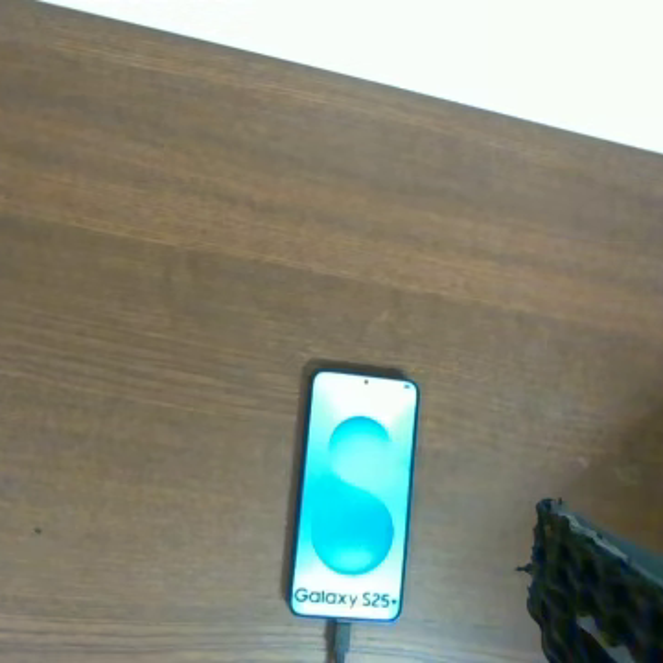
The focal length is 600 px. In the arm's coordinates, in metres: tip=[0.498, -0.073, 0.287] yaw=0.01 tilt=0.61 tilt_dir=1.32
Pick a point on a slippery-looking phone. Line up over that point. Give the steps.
Slippery-looking phone: at (360, 426)
Spot straight below the gripper: (169, 445)
Offset right in the image ≈ 0.125 m
Offset up in the image ≈ 0.013 m
Image right, in the arm's axes = (cos(yaw), sin(yaw)) = (cos(0.01), sin(0.01)) = (1.000, 0.010)
Image up, in the arm's axes = (-sin(yaw), cos(yaw)) = (-0.010, 1.000)
Move = offset right · image right + offset up · image up = 0.125 · (1.000, 0.010) + 0.013 · (-0.010, 1.000) = (0.125, 0.014) m
Goal = tip + move = (0.498, -0.073) + (0.125, 0.014) = (0.623, -0.059) m
Distance to move = √(0.125² + 0.014²) = 0.126 m
Lined up before moving (within 0.02 m)? 0.126 ≥ 0.02, so no
